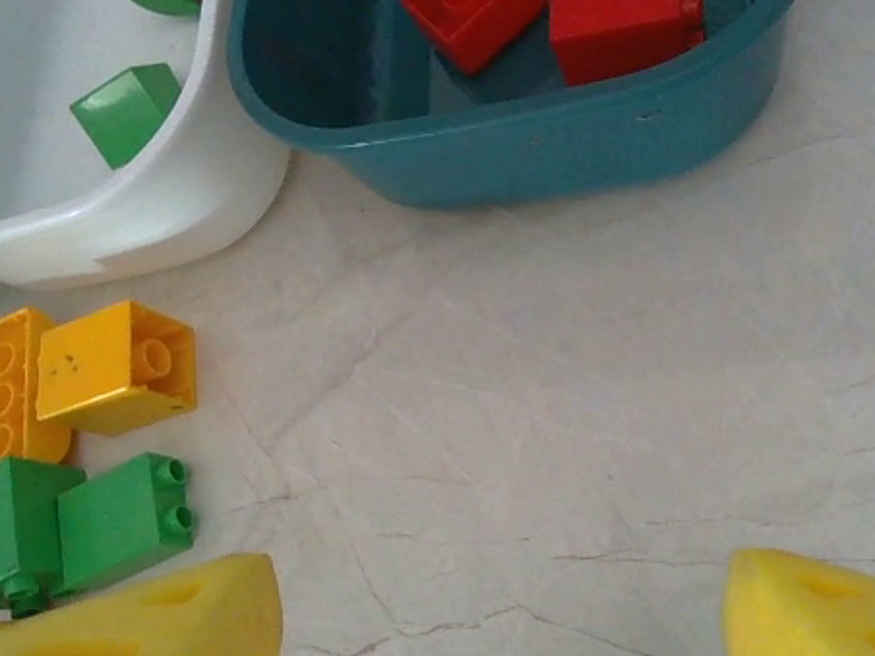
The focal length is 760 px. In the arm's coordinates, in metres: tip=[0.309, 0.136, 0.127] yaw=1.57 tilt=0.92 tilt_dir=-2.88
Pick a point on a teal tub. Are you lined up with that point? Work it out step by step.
Teal tub: at (333, 68)
Going straight down, the gripper lands at: (646, 613)
Offset right in the picture ~ -0.087 m
Offset up in the picture ~ 0.176 m
Picture right, in the arm's axes = (cos(yaw), sin(yaw)) = (cos(1.57), sin(1.57)) = (0.001, 1.000)
Picture up, in the arm's axes = (-sin(yaw), cos(yaw)) = (-1.000, 0.001)
Move = offset right * picture right + offset up * picture up = -0.087 * (0.001, 1.000) + 0.176 * (-1.000, 0.001) = (-0.176, -0.087) m
New position = tip + move = (0.309, 0.136) + (-0.176, -0.087) = (0.133, 0.049) m
Length of the move = sqrt((-0.176)**2 + (-0.087)**2) = 0.196 m
Lined up (within 0.02 m)? 0.196 >= 0.02, so no
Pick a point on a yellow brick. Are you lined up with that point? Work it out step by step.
Yellow brick: at (119, 364)
Going straight down, the gripper lands at: (646, 613)
Offset right in the picture ~ -0.156 m
Offset up in the picture ~ 0.076 m
Picture right, in the arm's axes = (cos(yaw), sin(yaw)) = (cos(1.57), sin(1.57)) = (0.001, 1.000)
Picture up, in the arm's axes = (-sin(yaw), cos(yaw)) = (-1.000, 0.001)
Move = offset right * picture right + offset up * picture up = -0.156 * (0.001, 1.000) + 0.076 * (-1.000, 0.001) = (-0.076, -0.156) m
New position = tip + move = (0.309, 0.136) + (-0.076, -0.156) = (0.233, -0.020) m
Length of the move = sqrt((-0.076)**2 + (-0.156)**2) = 0.174 m
Lined up (within 0.02 m)? 0.174 >= 0.02, so no
